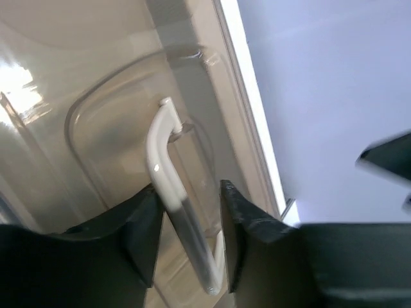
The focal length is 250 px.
The spot at pixel (231, 204) and the white handle at (164, 173): distance? Roughly is fine. Reply in plain English.

Close to 3 centimeters.

What's the range from the camera to the white handle at (164, 173)? Roughly is fine. Reply in plain English.

It's 11 centimeters away.

does the spot at pixel (228, 214) sit further than 8 centimeters away from the lens
Yes or no?

yes

Find the depth of the spot at pixel (405, 83). Roughly is fine. Reply in plain English.

Depth: 51 centimeters.

how far apart the spot at pixel (323, 215) and the spot at pixel (311, 78)
Roughly is fine. Reply in plain English.

I get 44 centimeters.

How far away does the spot at pixel (357, 83) sit from the point where this was shot? Roughly is fine. Reply in plain English.

56 centimeters or so.

